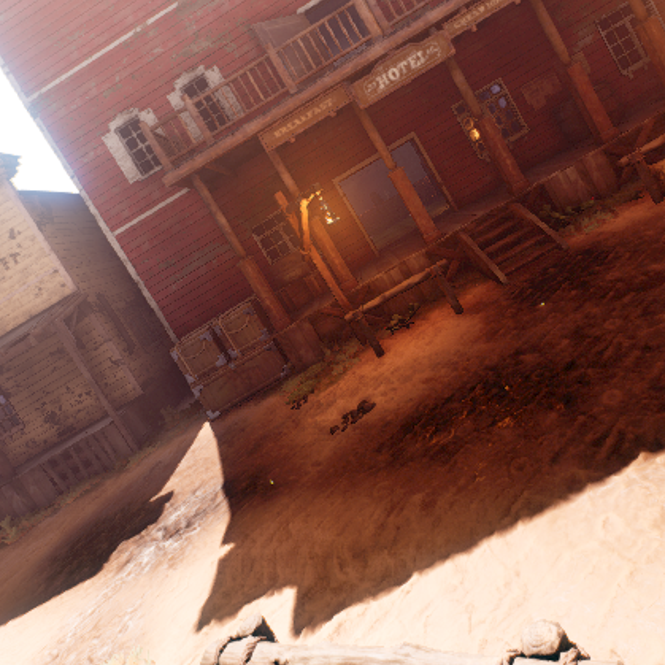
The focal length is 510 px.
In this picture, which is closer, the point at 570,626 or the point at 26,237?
the point at 570,626

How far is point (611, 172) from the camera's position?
972cm

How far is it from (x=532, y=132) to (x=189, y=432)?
1095cm

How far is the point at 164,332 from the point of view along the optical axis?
17.0m

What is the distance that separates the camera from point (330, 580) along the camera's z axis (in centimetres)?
428

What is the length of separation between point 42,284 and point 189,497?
8.73 meters

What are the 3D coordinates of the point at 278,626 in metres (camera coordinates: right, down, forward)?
(-0.41, 2.19, 4.17)

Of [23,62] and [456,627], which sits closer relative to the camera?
[456,627]

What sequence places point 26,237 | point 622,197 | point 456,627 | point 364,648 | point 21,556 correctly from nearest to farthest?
point 364,648 < point 456,627 < point 622,197 < point 21,556 < point 26,237

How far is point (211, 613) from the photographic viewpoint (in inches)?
190

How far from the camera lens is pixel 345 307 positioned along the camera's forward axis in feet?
32.0

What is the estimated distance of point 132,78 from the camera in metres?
12.2

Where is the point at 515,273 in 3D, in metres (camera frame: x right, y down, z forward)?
(3.20, -1.06, 8.83)

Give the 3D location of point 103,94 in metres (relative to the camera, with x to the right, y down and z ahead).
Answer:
(-5.84, -6.11, 12.33)

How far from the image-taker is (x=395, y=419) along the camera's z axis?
6248 millimetres

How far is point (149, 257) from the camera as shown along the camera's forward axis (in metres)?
13.3

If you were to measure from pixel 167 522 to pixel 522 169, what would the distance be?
11078 millimetres

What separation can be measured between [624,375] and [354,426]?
3313mm

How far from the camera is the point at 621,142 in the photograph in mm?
9819

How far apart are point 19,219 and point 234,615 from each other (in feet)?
40.7

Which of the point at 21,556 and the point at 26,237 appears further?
the point at 26,237

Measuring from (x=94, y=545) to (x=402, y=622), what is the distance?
6499 mm

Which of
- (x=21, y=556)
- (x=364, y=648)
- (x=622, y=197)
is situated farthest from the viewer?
(x=21, y=556)
